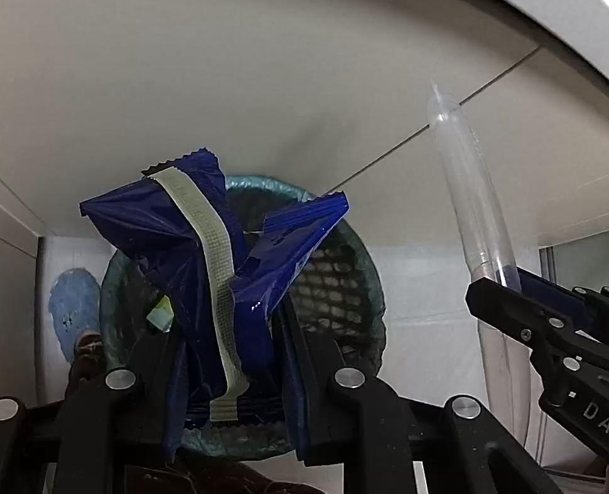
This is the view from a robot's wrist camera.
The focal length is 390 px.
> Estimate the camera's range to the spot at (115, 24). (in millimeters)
150mm
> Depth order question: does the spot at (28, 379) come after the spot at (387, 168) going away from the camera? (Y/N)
Y
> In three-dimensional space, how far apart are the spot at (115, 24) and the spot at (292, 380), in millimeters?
178mm
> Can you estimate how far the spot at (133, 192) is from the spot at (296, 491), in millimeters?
436mm
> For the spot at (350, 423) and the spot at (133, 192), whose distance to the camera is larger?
the spot at (133, 192)
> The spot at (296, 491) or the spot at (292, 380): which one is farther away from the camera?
the spot at (296, 491)
